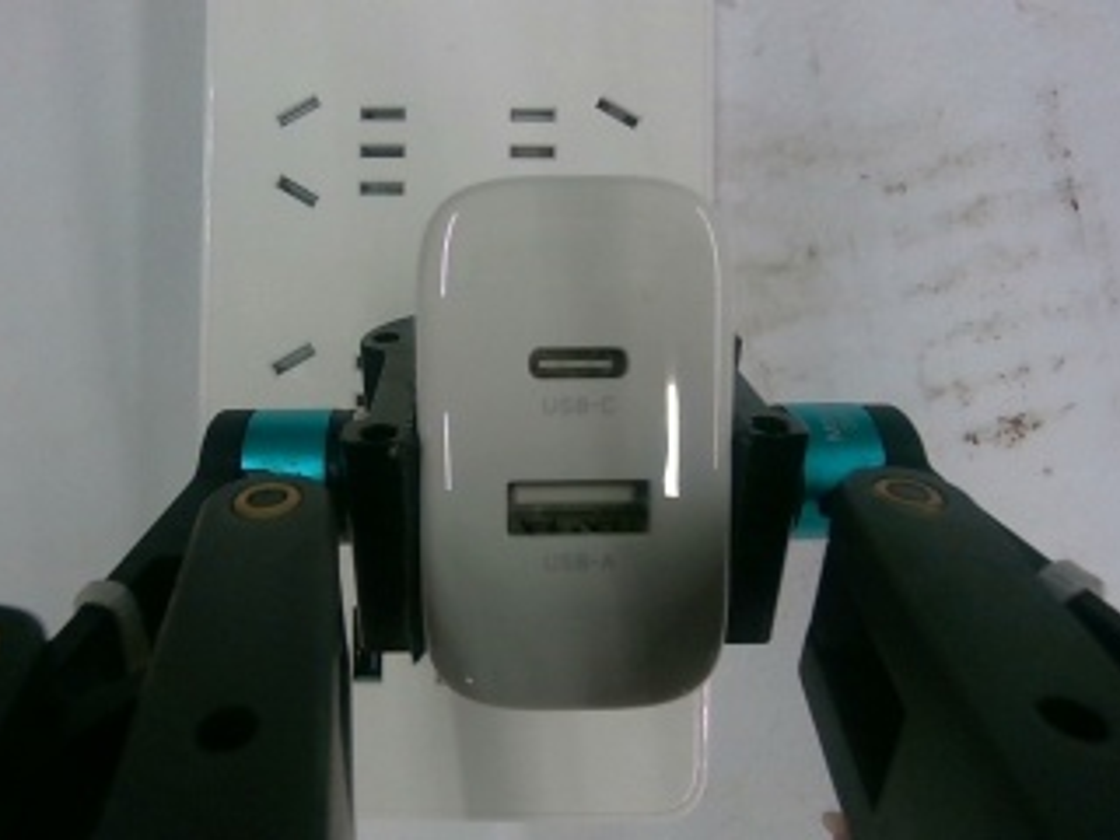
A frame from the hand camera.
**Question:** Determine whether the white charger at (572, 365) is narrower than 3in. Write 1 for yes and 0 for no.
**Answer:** 1

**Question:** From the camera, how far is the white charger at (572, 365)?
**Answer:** Approx. 8.5cm.

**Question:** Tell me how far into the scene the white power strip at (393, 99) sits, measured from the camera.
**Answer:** Approx. 12.7cm.

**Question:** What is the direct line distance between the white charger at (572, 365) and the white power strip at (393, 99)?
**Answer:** Approx. 6.9cm.

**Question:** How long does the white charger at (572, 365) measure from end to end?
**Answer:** Approx. 6.0cm.

